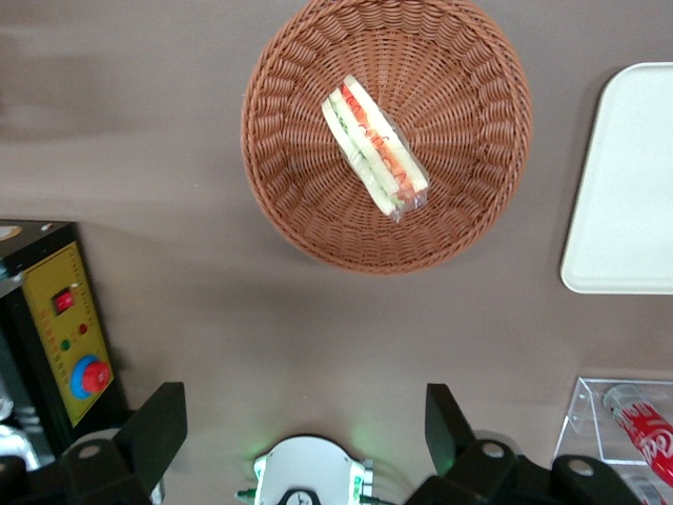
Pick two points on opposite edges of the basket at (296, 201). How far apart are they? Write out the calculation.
True size ≈ 29.0 cm
Opposite edges: (241, 137), (529, 137)
Apparent size = 529 − 241 = 288 px
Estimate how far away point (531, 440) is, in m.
0.64
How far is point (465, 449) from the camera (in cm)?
10.6
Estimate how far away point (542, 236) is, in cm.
50.2
